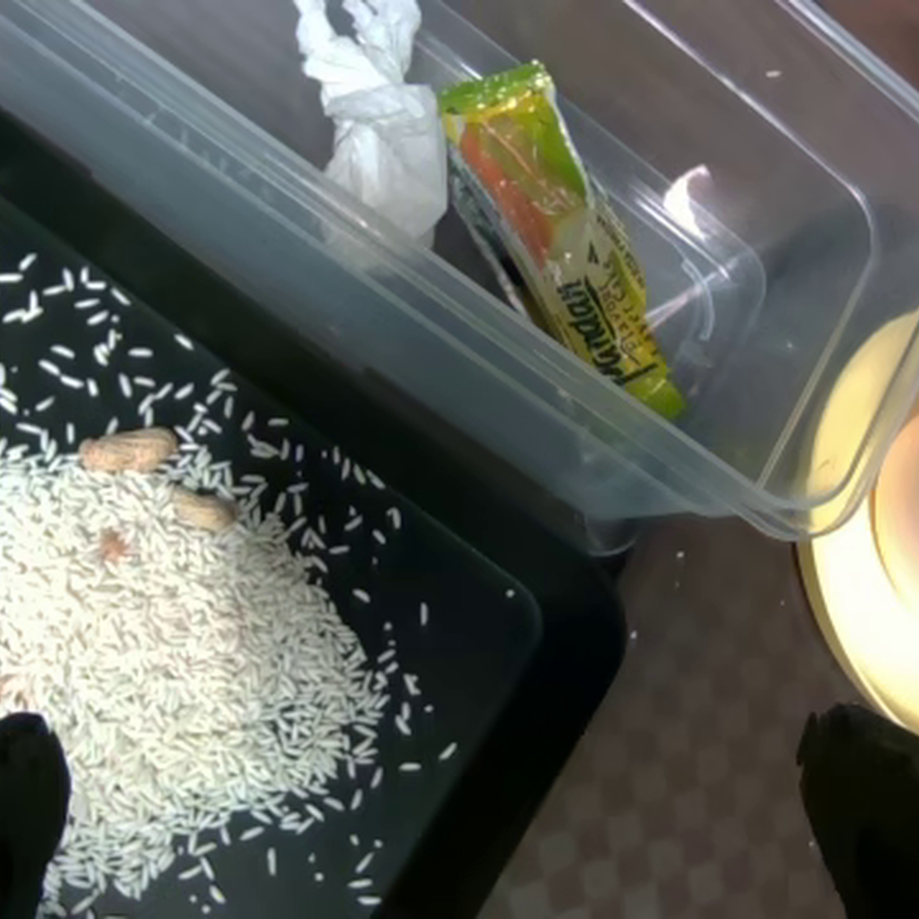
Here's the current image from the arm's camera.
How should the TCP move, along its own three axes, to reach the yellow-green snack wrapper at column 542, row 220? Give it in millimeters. Right 40 millimeters, then up 22 millimeters, then forward 215 millimeters
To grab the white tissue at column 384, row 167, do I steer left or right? Left
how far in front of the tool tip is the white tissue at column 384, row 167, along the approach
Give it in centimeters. Around 19.5 centimeters
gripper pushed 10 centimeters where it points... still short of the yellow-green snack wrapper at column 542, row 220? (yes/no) Yes
